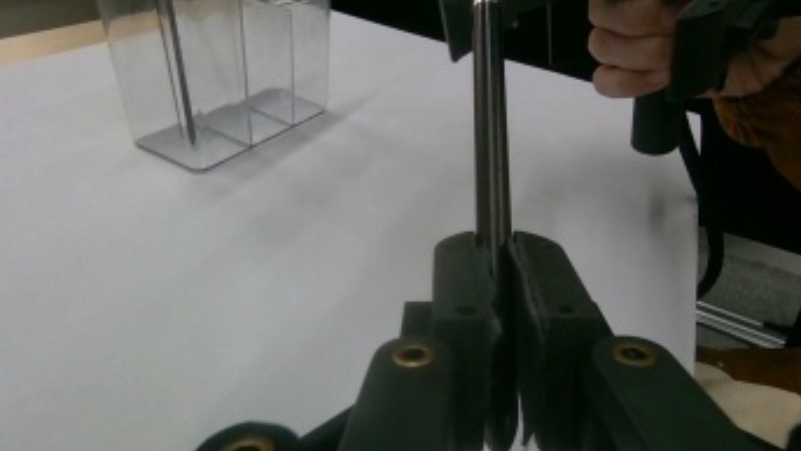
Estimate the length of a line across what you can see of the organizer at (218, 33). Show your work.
Actual span ≈ 13.2 cm
Opposite edges: (115, 66), (328, 66)
Span in pixels = 328 - 115 = 213 px
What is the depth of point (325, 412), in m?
0.19
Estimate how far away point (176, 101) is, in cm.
27.7
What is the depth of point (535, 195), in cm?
34.5
